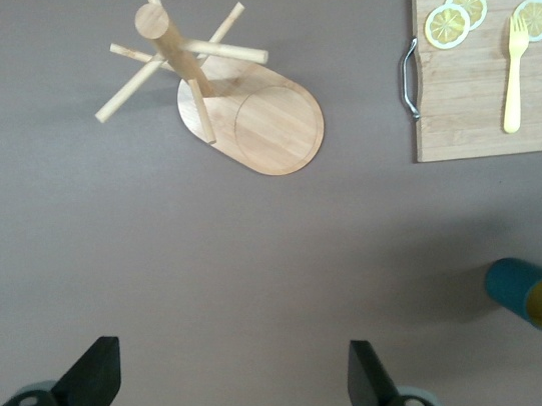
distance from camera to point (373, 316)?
616 mm
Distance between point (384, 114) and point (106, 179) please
423 mm
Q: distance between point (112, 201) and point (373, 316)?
442 mm
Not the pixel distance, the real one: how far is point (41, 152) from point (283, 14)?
405 mm
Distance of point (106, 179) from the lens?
572 mm
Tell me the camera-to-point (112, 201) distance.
576 mm
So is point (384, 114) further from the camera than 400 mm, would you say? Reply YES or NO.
YES
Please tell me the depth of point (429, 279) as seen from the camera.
614 mm
